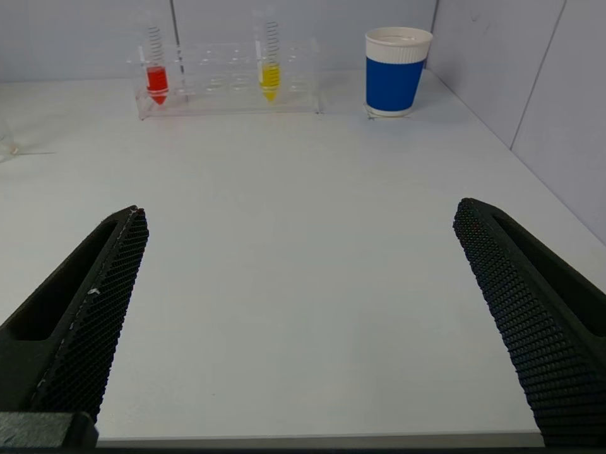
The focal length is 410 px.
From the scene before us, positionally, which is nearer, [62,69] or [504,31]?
[504,31]

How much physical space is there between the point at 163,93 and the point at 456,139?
0.367 meters

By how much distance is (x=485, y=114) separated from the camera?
0.514 metres

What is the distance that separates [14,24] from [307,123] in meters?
0.493

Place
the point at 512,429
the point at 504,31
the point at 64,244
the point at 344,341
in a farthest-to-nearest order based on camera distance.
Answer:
the point at 504,31
the point at 64,244
the point at 344,341
the point at 512,429

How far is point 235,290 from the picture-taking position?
0.947 ft

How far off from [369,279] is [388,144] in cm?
22.1

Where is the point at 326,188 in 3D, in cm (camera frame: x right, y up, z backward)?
(2.1, 3.6, -39.6)

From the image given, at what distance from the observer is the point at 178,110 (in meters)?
0.539

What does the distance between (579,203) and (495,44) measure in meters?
0.224

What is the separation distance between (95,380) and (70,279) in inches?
0.91

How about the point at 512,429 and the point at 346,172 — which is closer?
the point at 512,429

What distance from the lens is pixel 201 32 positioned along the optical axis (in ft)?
2.069

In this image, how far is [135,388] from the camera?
0.226m

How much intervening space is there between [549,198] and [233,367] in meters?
0.322

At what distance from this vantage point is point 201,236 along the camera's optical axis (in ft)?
1.104

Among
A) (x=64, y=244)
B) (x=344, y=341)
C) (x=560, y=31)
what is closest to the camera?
(x=344, y=341)

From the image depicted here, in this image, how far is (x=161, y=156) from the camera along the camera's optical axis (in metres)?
0.447

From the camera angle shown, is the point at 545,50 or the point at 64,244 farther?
the point at 545,50

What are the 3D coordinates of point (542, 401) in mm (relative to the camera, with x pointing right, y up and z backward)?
(48, -35, -86)

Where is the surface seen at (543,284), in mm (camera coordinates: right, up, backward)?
(51, -12, -91)

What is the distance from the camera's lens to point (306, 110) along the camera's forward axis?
547 millimetres

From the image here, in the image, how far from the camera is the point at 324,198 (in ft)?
1.259
